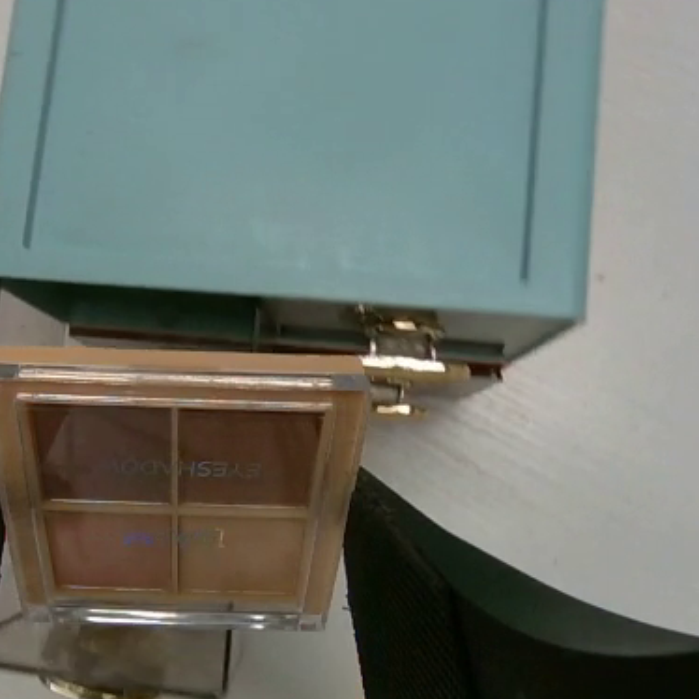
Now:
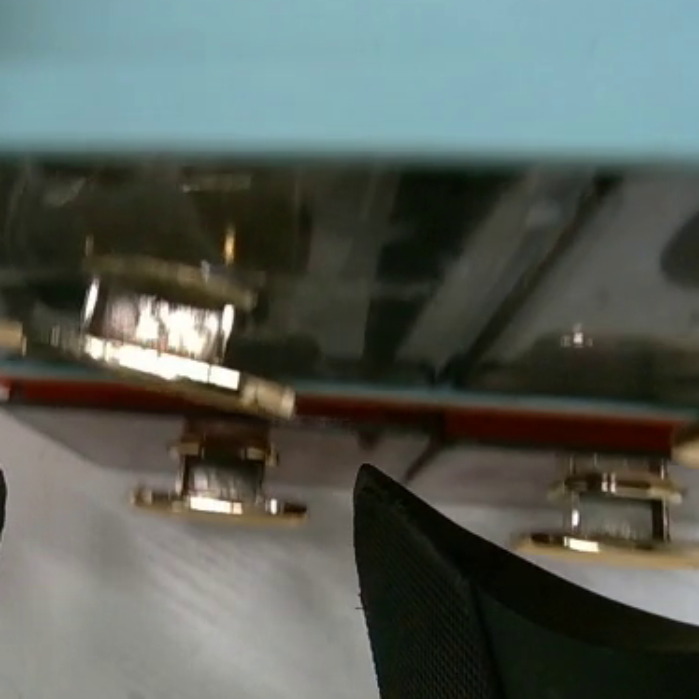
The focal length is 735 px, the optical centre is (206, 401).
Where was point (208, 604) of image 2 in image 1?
hidden
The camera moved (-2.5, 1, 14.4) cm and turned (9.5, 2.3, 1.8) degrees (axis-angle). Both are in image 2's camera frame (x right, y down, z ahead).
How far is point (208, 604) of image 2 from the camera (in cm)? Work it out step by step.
Same point in image 1: hidden, so can't triangulate
Depth by eye ≈ 19.1 cm
